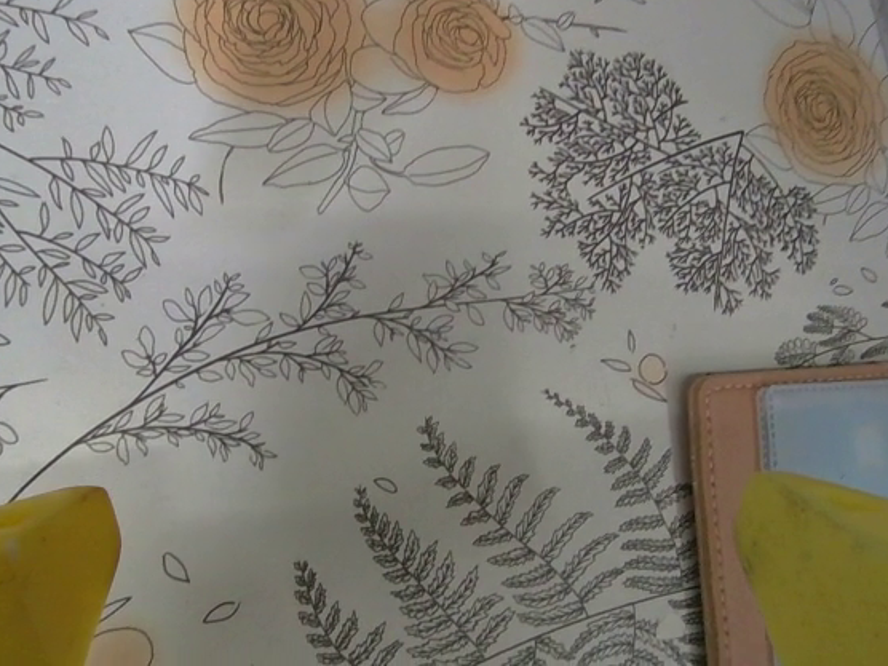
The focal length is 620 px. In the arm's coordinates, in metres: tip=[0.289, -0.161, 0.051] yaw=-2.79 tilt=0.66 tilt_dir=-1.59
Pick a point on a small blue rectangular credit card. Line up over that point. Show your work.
Small blue rectangular credit card: at (848, 433)
Going straight down, the gripper lands at: (376, 478)
Error right in the picture: about 0.110 m
Error up in the picture: about 0.006 m
Picture right, in the arm's axes = (cos(yaw), sin(yaw)) = (cos(-2.79), sin(-2.79)) = (-0.939, -0.344)
Picture up, in the arm's axes = (-sin(yaw), cos(yaw)) = (0.344, -0.939)
Move = error right * picture right + error up * picture up = 0.110 * (-0.939, -0.344) + 0.006 * (0.344, -0.939) = (-0.101, -0.043) m
Target = tip + move = (0.289, -0.161) + (-0.101, -0.043) = (0.188, -0.204) m
Length of the move = sqrt((-0.101)^2 + (-0.043)^2) = 0.110 m
Lined up before moving (within 0.02 m)? 0.110 >= 0.02, so no
